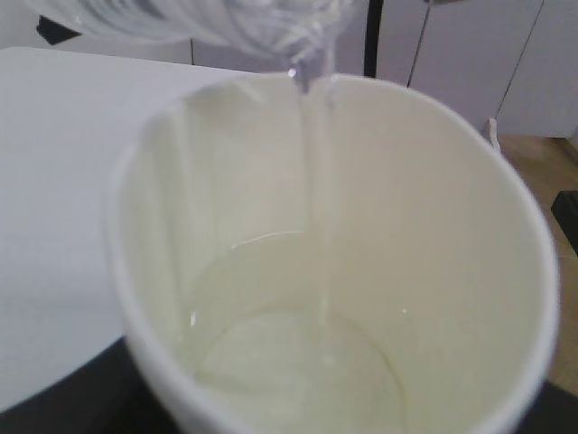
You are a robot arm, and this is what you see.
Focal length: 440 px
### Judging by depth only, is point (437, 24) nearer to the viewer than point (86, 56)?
no

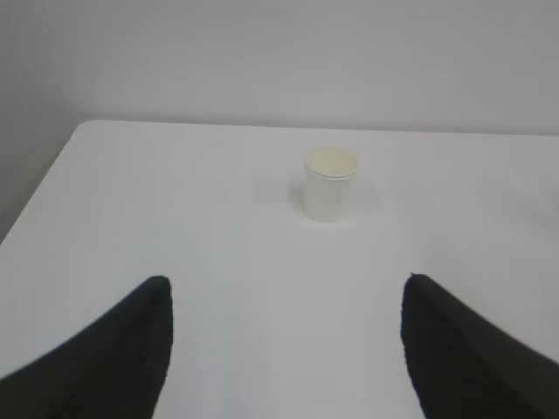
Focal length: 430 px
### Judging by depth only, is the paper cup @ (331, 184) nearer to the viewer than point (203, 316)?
no

